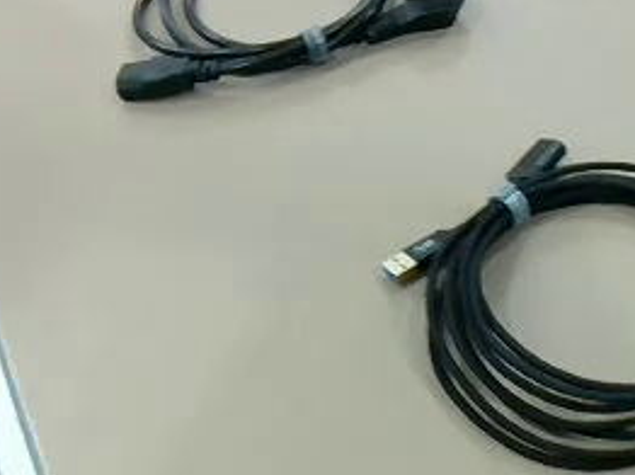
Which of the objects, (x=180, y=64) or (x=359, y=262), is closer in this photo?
(x=359, y=262)

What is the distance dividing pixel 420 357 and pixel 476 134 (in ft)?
0.435

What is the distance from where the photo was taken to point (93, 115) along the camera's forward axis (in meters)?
0.500

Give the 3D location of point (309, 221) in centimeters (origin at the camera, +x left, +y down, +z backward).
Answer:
(0.4, -0.8, -43.0)

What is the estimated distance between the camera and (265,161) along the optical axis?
1.500 ft

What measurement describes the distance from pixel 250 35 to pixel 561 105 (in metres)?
0.189

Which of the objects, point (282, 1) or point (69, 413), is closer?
point (69, 413)

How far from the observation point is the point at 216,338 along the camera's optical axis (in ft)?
1.309

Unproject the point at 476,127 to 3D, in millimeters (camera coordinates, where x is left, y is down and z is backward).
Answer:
(-82, -58, -451)

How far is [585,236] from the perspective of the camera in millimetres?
401

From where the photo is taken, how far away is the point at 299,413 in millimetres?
371

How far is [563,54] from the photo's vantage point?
474mm

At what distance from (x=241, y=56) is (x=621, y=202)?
0.224 m

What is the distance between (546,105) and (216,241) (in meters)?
0.186

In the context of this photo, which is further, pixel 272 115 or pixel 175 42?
pixel 175 42

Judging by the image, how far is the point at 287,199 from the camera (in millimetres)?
440

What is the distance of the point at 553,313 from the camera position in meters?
0.380

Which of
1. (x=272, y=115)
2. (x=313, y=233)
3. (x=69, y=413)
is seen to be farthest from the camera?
(x=272, y=115)

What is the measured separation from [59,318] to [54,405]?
0.047 meters

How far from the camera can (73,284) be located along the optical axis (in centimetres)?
43.0

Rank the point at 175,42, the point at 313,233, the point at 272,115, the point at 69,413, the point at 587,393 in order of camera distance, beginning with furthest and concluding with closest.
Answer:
the point at 175,42
the point at 272,115
the point at 313,233
the point at 69,413
the point at 587,393

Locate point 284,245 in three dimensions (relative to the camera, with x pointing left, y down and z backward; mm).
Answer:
(16, 4, -423)

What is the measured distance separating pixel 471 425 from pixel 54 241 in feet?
0.775
